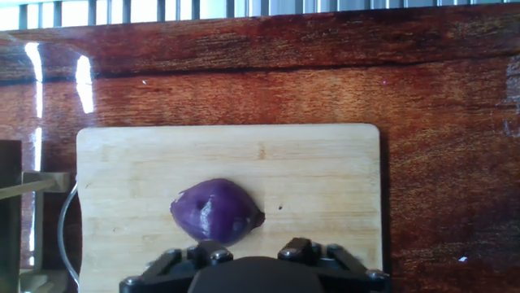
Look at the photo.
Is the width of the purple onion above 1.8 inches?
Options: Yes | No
Yes
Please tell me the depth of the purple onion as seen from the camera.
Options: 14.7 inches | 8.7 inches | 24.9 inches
14.7 inches
